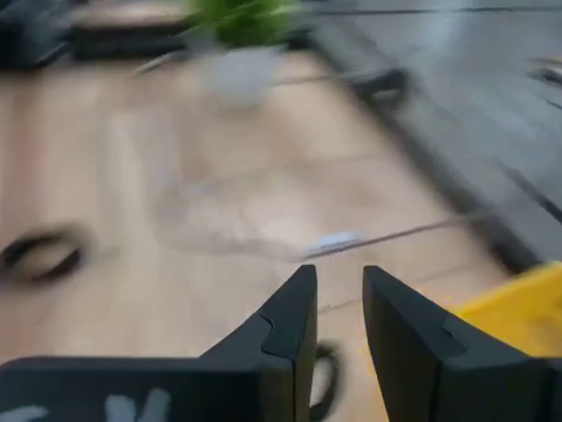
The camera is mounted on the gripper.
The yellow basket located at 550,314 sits 8 inches from the gripper's fingertips.
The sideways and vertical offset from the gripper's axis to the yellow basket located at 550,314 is 6 inches to the right and 4 inches down.
